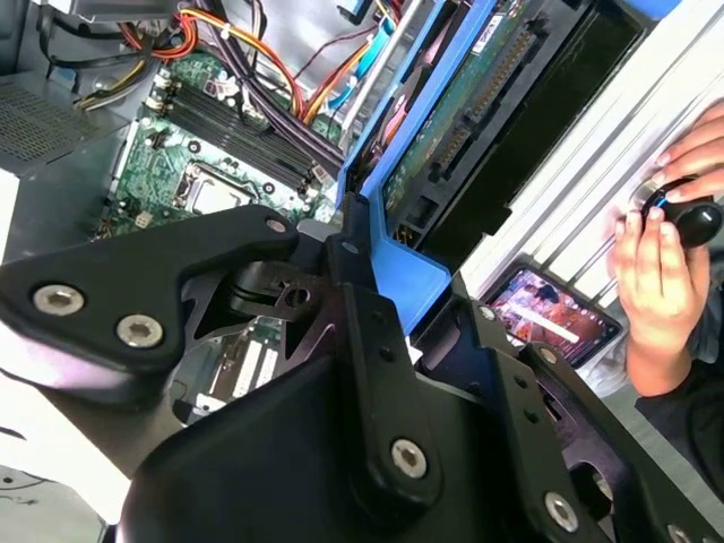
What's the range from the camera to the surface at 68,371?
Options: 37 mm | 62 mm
62 mm
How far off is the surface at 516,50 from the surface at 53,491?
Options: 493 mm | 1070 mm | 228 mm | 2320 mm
2320 mm
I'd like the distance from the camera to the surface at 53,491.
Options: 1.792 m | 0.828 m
1.792 m
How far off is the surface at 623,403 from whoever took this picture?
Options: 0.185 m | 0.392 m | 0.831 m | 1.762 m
1.762 m
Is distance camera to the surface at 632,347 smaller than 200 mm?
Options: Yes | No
No
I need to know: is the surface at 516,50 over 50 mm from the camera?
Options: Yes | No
Yes
